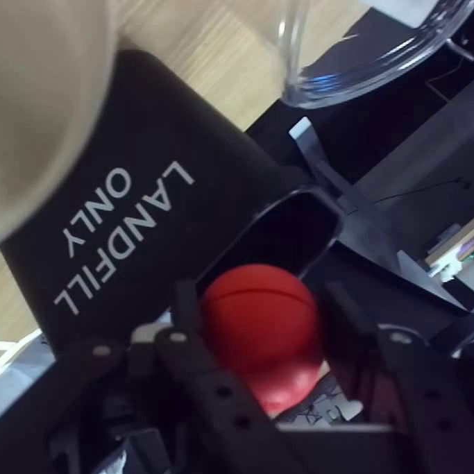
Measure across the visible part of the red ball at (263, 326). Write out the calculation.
Real size ≈ 4.2 cm
Endpoints: (217, 279), (317, 380)
Apparent size = √((317 - 217)² + (380 - 279)²) = 142 px
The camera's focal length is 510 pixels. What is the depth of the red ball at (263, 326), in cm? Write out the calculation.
Distance from the camera = focal length × real size / apparent size = 510 × 4.2 / 142 = 15.1 cm
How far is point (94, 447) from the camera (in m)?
0.116
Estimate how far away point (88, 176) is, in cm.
31.1
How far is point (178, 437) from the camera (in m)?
0.108
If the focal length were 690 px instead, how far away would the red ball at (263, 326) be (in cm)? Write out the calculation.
Distance from the camera = focal length × real size / apparent size = 690 × 4.2 / 142 = 20.4 cm
